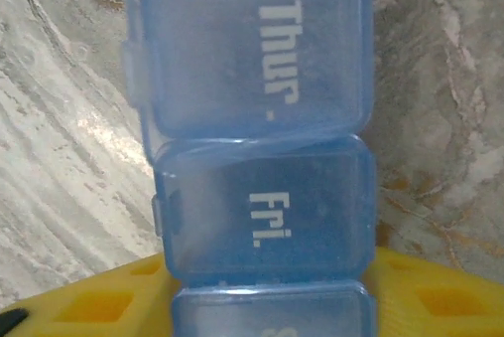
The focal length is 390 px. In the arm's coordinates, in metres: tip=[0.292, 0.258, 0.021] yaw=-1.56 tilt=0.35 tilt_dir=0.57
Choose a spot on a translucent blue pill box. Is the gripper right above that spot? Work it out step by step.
Translucent blue pill box: pixel (314, 320)
Spot straight below the gripper: (274, 266)
Error right in the picture ≈ 0.011 m
Error up in the picture ≈ -0.001 m
Picture right, in the arm's axes = (cos(yaw), sin(yaw)) = (cos(-1.56), sin(-1.56)) = (0.011, -1.000)
Picture up, in the arm's axes = (-sin(yaw), cos(yaw)) = (1.000, 0.011)
Move = error right × picture right + error up × picture up = 0.011 × (0.011, -1.000) + (-0.001) × (1.000, 0.011) = (-0.001, -0.011) m
Goal = tip + move = (0.292, 0.258) + (-0.001, -0.011) = (0.291, 0.247) m
Distance to move = √((-0.001)² + (-0.011)²) = 0.011 m
Lined up (within 0.02 m)? 0.011 < 0.02, so yes
